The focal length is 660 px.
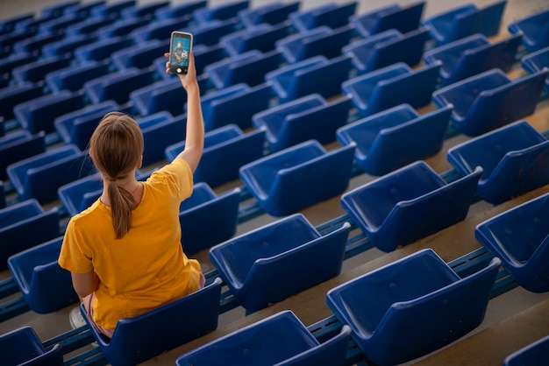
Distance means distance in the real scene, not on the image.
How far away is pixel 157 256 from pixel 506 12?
469 centimetres

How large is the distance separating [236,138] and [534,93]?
1.70 m

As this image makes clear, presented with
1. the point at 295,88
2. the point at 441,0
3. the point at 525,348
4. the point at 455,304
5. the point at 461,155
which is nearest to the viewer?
the point at 525,348

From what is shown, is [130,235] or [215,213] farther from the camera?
[215,213]

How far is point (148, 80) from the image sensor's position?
17.1ft

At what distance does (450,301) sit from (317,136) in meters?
1.88

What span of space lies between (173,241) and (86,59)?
457 cm

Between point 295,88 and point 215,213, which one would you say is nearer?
point 215,213

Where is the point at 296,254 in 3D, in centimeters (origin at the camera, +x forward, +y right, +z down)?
(259, 9, 28)

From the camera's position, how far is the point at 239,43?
5.78m

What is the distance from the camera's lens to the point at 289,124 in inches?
148

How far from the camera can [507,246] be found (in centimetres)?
277

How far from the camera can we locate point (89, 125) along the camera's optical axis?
4348 millimetres

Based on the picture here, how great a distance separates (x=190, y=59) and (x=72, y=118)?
2576 millimetres

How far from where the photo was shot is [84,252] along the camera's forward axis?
6.72ft

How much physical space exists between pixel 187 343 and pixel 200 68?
10.3 feet

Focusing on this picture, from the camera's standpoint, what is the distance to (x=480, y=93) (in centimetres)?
387

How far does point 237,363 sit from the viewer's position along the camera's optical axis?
2301 mm

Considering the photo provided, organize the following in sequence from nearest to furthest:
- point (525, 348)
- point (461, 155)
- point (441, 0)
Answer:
point (525, 348) → point (461, 155) → point (441, 0)

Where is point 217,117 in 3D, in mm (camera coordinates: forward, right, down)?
(4242, -367, -418)

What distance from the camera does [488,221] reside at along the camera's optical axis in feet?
9.13

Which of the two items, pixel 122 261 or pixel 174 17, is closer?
pixel 122 261

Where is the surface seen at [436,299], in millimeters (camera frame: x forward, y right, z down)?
(2193, 535, 384)
